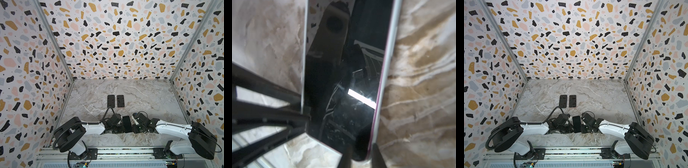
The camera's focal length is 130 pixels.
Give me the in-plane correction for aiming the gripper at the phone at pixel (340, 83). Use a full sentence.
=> Relative to where the gripper currently aims, the phone at pixel (340, 83) lies 1.7 cm to the left and 3.6 cm up.
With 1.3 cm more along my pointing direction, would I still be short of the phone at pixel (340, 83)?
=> yes
